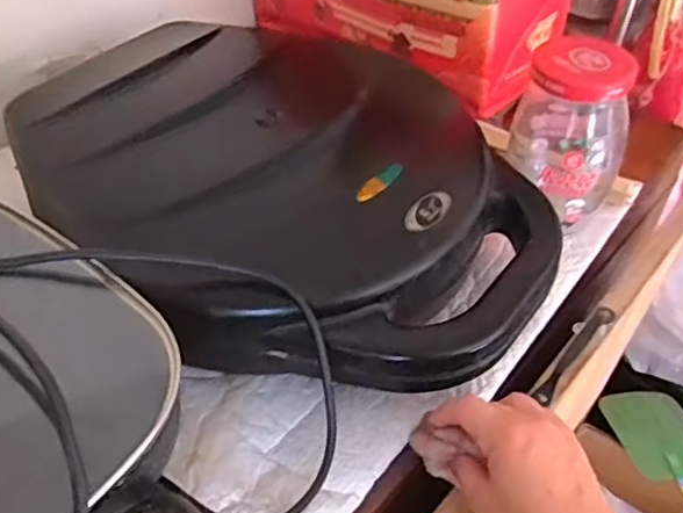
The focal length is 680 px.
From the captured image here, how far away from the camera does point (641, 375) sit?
3.327ft

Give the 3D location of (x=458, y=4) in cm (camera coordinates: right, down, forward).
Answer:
(12.1, -25.1, 70.4)

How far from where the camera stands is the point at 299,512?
43.6cm

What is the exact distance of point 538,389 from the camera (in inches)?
19.87

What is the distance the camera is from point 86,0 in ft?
2.515

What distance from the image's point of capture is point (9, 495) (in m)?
0.483

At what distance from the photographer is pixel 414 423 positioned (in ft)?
1.572

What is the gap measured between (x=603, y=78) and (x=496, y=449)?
0.326 m

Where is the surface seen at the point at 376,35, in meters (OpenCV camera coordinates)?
(0.044, -0.244, 0.787)

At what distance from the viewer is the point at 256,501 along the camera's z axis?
453 mm

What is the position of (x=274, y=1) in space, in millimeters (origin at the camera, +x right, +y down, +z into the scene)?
(-79, -319, 908)

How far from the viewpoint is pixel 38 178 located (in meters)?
0.543

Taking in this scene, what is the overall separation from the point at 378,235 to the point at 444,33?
334mm

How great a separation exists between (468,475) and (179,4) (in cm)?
67.7

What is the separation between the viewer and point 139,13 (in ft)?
2.722
